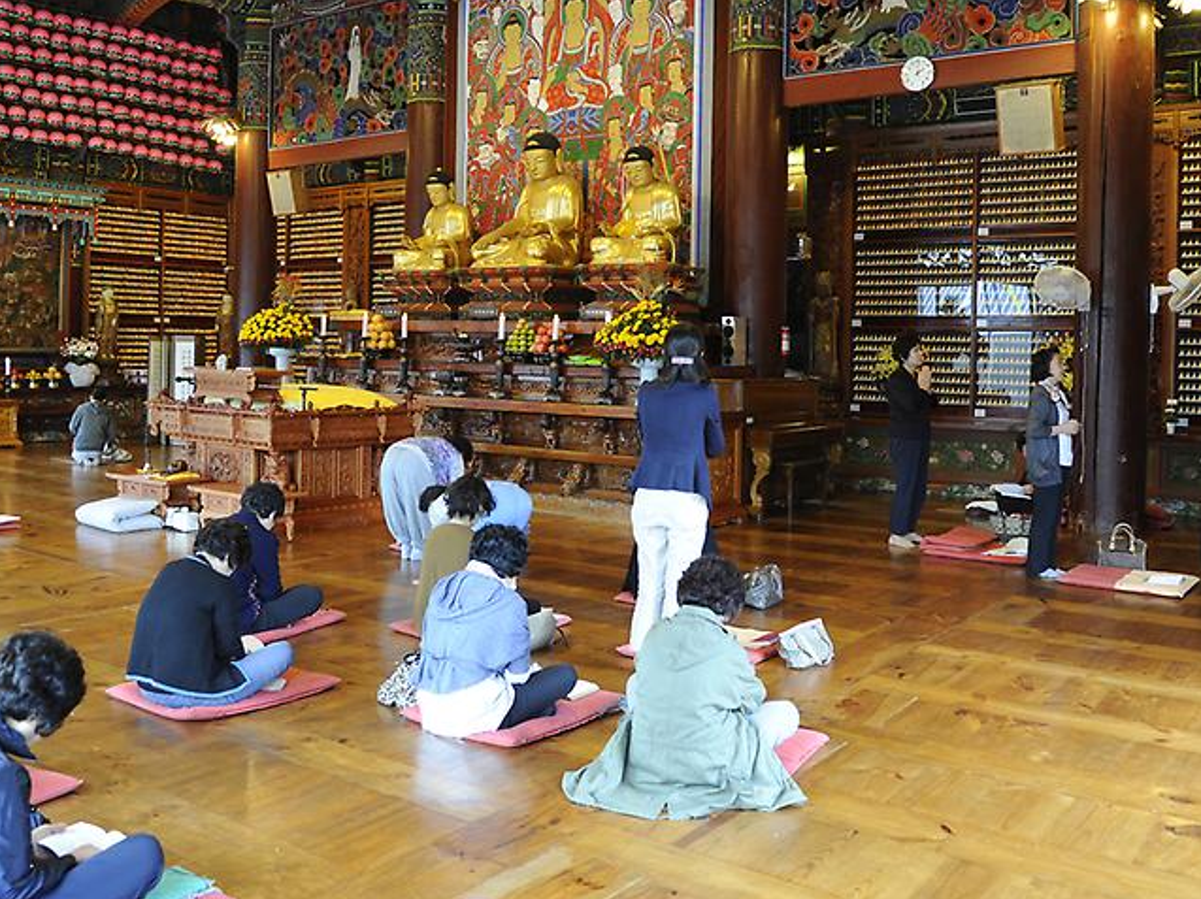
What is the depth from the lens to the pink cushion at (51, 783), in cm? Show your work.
Opposite edges: (30, 782), (83, 782)
Actual size across the view: about 13.5 cm
Size in the image = 83 - 30 = 53 px
Focal length: about 1220 px
Depth = focal length * actual size / size in the image = 1220 * 13.5 / 53 = 310.8 cm
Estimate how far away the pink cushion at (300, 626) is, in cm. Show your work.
Opposite edges: (261, 641), (344, 612)
Actual size across the view: about 34.6 cm
Size in the image = sqrt((344 - 261)^2 + (641 - 612)^2) = 88 px
Depth = focal length * actual size / size in the image = 1220 * 34.6 / 88 = 479.7 cm
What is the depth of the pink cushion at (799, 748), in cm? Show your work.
Opposite edges: (785, 770), (826, 734)
Actual size across the view: about 15.2 cm
Size in the image = sqrt((826 - 785)^2 + (770 - 734)^2) = 55 px
Depth = focal length * actual size / size in the image = 1220 * 15.2 / 55 = 337.2 cm
